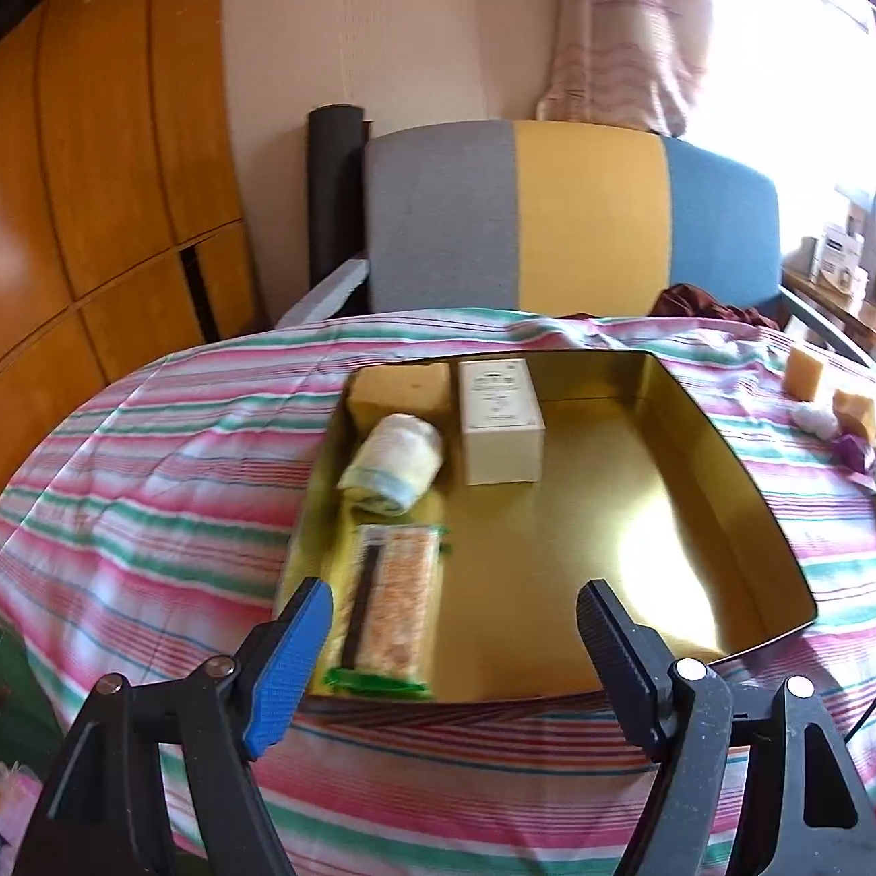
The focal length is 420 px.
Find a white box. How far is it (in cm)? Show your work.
Pixel: (501, 418)
Opposite edges: (460, 423), (543, 419)
Size in the image = √((543 - 460)² + (423 - 419)²) = 83 px
True size ≈ 5.6 cm
Distance = focal length · true size / size in the image = 420 · 5.6 / 83 = 28.3 cm
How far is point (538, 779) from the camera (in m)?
0.151
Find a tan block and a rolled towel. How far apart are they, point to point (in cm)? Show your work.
Tan block: at (403, 395), depth ≈ 31.3 cm
Rolled towel: at (396, 459), depth ≈ 26.9 cm
Gap across the image ≈ 5.1 cm
Depth gap = 31.3 - 26.9 = 4.4 cm
Straight-line distance = √(gap across the image² + depth gap²) = √(5.1² + 4.4²) = 6.7 cm
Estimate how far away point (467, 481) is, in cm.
30.4
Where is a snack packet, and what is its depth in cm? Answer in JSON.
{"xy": [389, 600], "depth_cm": 20.9}
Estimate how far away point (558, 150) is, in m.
0.736
